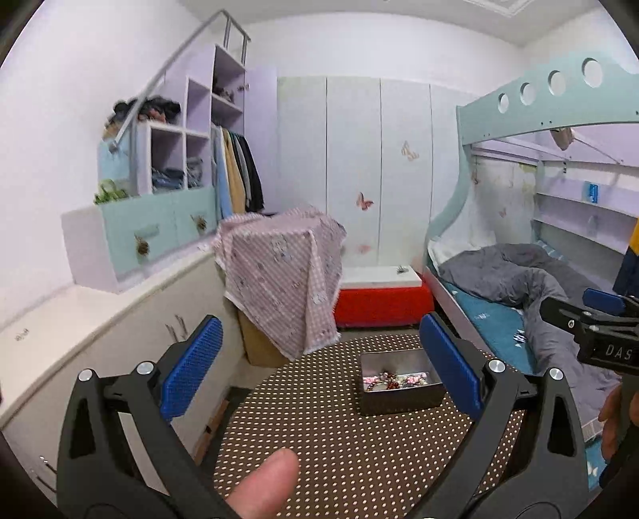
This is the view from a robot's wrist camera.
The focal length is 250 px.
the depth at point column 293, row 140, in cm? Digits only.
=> 167.0
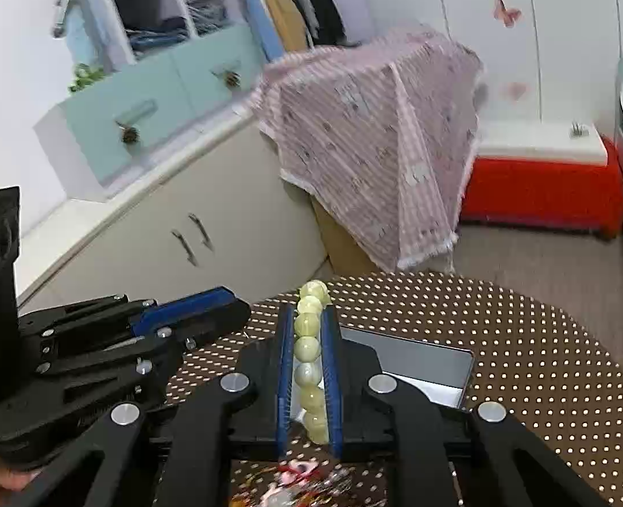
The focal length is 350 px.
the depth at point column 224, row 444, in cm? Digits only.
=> 6.1
